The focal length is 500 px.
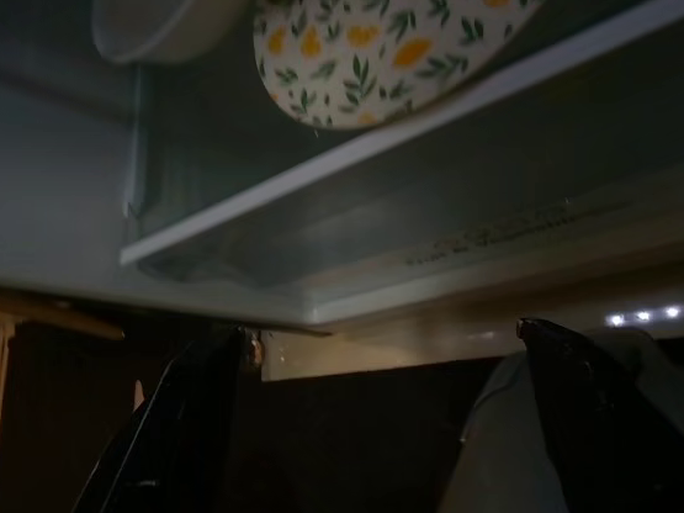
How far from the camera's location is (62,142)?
360mm

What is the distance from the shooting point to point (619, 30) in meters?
0.174

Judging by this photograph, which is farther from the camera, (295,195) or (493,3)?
(295,195)

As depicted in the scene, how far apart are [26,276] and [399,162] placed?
0.858 ft

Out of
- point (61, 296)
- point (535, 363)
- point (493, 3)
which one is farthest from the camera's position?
point (61, 296)

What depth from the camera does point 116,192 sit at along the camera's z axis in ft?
1.264

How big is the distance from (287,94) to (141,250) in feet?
0.541

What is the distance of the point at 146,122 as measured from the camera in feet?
1.347

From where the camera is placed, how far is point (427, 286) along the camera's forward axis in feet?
1.532

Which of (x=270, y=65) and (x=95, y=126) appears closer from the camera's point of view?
(x=270, y=65)

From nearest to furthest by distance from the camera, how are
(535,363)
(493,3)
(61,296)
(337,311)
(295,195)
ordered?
1. (535,363)
2. (493,3)
3. (295,195)
4. (61,296)
5. (337,311)

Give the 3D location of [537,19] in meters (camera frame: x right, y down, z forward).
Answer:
(0.079, -0.096, 0.198)

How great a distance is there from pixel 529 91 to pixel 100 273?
1.037 ft

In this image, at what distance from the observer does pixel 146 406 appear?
0.260 feet

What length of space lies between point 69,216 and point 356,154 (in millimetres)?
236

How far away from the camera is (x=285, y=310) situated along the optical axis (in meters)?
0.520

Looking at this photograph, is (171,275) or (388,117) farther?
(171,275)

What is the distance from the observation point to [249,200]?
286mm

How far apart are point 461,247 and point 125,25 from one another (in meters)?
0.300

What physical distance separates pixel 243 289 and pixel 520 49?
0.338 metres

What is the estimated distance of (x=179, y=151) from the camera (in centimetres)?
41.4

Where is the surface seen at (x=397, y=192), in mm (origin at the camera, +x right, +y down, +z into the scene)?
(32, -37, 285)

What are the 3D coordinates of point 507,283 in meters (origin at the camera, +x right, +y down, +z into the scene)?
(0.144, 0.023, 0.434)
